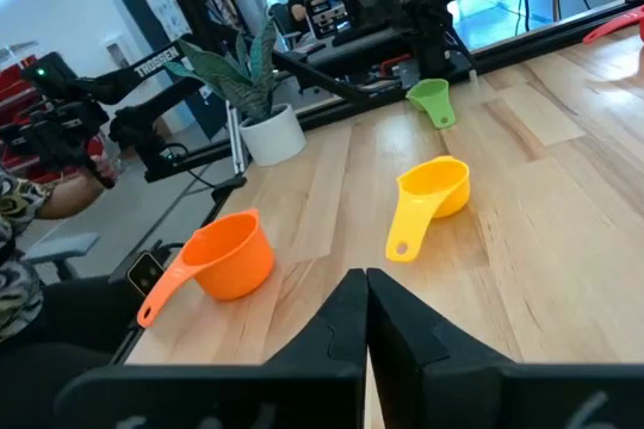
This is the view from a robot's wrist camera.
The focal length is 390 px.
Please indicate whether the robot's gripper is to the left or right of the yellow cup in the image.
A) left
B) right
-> A) left
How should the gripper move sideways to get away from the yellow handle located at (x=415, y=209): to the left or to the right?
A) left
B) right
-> A) left
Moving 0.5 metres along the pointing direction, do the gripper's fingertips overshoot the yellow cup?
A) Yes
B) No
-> A) Yes
